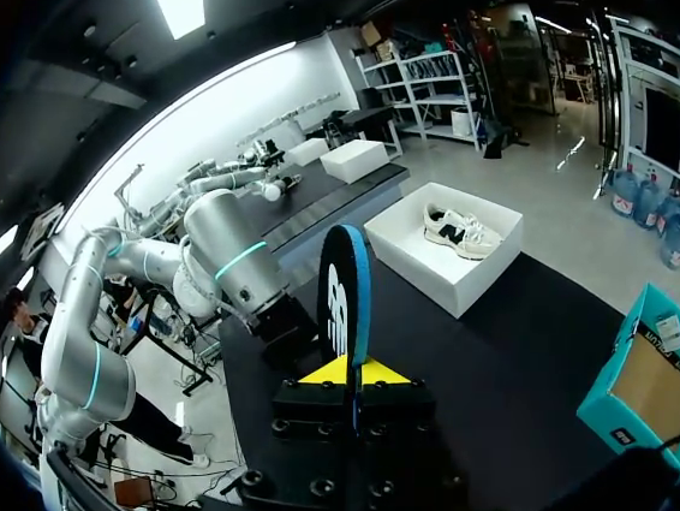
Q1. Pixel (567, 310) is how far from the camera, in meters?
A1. That's 0.42m.

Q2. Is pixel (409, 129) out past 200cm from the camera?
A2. Yes

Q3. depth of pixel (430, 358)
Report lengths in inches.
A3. The depth is 21in.

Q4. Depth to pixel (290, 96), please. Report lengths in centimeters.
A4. 382cm or so.

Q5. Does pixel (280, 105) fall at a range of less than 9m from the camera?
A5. Yes

